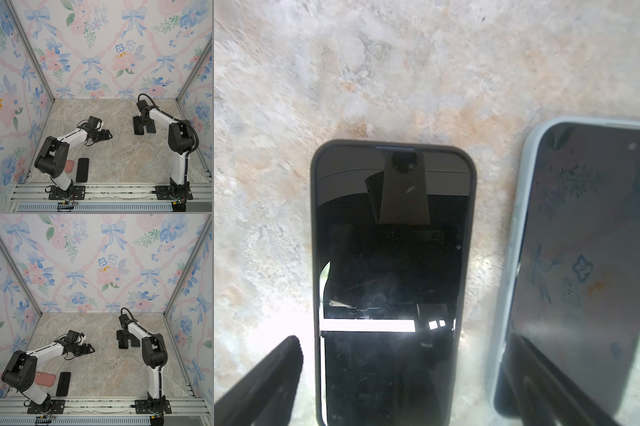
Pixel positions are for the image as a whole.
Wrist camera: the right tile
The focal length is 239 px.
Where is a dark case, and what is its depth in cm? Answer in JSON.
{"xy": [392, 258], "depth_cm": 11.4}
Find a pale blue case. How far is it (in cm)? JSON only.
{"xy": [599, 258], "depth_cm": 11.3}
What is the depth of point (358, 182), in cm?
10.6
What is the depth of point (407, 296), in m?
0.117
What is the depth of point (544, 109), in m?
0.113
